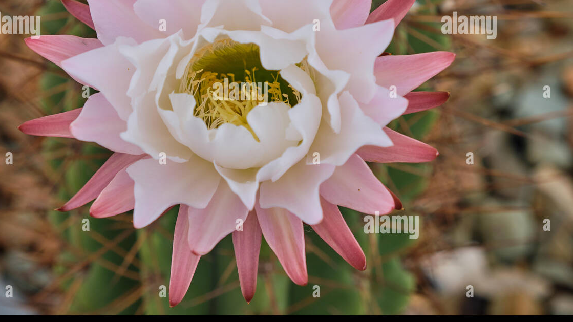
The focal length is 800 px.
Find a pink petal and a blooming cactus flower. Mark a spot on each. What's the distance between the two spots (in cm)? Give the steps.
Pink petal: pixel (182, 259), depth ≈ 27.4 cm
Blooming cactus flower: pixel (243, 128), depth ≈ 26.2 cm
Difference in the image plane ≈ 4.9 cm
Depth difference = 27.4 - 26.2 = 1.2 cm
Distance = √(difference in the image plane² + depth difference²) = √(4.9² + 1.2²) = 5.0 cm
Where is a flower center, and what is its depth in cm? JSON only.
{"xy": [233, 83], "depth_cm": 29.5}
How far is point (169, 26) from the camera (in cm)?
28.0
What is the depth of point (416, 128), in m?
0.399
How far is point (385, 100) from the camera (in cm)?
25.8
